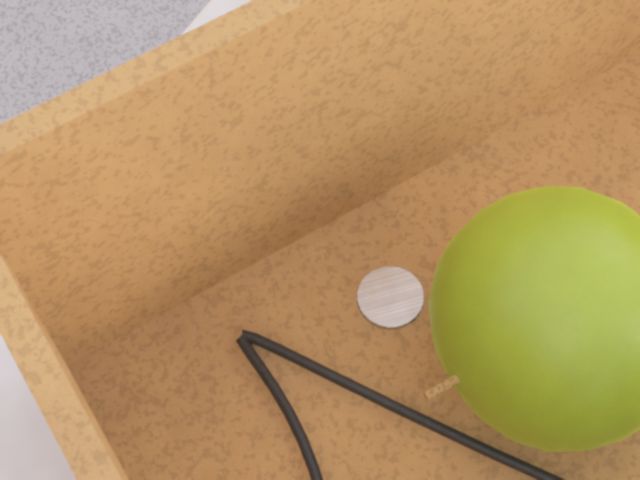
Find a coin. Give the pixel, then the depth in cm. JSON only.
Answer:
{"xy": [390, 297], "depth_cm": 38.2}

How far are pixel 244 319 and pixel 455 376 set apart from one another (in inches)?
3.16

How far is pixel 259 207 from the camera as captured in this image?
0.362 meters

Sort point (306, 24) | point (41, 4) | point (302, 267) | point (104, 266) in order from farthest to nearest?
1. point (41, 4)
2. point (302, 267)
3. point (104, 266)
4. point (306, 24)

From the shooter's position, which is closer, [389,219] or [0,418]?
[0,418]

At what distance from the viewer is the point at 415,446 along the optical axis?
0.362 meters

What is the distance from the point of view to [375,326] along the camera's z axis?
0.380 m

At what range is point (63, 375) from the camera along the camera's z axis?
0.819 ft

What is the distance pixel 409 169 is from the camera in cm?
39.8

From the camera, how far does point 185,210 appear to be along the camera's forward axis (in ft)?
1.113

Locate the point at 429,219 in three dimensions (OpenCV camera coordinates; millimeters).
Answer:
(36, -7, 396)

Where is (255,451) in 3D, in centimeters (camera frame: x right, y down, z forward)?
(-1.9, 6.3, 36.2)

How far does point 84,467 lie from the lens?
24.0 centimetres

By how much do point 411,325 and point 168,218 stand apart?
0.089 m

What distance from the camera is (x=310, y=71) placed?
317 millimetres

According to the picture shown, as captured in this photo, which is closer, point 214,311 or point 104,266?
point 104,266

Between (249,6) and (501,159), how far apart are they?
0.464ft

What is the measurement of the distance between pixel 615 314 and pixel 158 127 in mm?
123
